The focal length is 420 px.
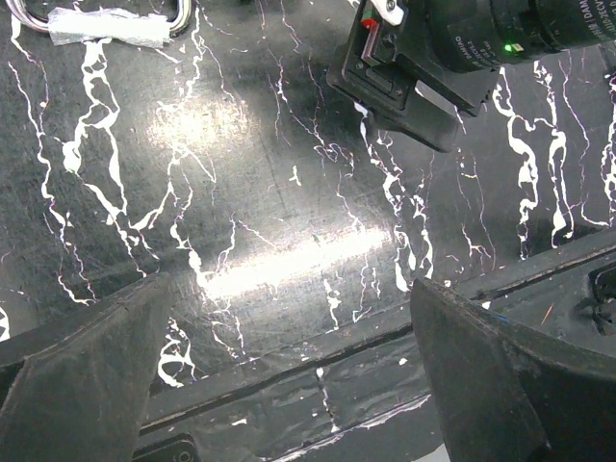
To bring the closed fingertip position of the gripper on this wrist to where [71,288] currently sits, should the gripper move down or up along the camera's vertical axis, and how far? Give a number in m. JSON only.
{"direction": "down", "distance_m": 0.021}

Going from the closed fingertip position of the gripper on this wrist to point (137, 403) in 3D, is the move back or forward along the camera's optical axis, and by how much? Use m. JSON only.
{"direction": "back", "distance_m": 0.031}

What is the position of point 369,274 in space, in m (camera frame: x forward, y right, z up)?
(0.354, 0.051, -0.037)

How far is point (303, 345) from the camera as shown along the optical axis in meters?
0.344

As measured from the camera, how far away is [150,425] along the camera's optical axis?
12.40 inches

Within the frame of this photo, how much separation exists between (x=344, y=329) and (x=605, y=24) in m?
0.265

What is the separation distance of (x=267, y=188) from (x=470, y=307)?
23.0 cm

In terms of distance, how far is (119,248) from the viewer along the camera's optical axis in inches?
11.59

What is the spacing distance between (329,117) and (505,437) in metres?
0.282

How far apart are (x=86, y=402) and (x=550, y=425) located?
0.300ft

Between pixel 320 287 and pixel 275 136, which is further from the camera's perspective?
pixel 320 287

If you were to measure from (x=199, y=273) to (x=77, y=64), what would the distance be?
16.7 cm

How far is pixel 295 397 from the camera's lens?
1.138 ft

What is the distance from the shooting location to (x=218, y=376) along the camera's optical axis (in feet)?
1.065

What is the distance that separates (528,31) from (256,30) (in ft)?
0.648

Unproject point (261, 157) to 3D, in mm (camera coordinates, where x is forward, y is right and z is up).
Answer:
(319, -36, 56)

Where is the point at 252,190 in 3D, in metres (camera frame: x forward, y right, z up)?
(0.319, -0.043, 0.031)

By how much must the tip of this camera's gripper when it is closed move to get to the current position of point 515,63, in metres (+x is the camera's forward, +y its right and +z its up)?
(0.057, 0.108, 0.101)

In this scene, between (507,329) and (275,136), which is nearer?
(507,329)

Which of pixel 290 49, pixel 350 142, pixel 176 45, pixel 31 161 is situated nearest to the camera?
pixel 31 161

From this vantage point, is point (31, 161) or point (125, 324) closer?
point (125, 324)

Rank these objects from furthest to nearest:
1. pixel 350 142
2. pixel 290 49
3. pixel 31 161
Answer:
pixel 350 142 > pixel 290 49 > pixel 31 161

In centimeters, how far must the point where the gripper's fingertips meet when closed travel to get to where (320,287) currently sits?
19.6

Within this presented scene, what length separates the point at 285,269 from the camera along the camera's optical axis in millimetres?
332

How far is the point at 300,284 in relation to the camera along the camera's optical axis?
13.26 inches

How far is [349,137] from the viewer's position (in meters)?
0.339

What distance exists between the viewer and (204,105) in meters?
0.304
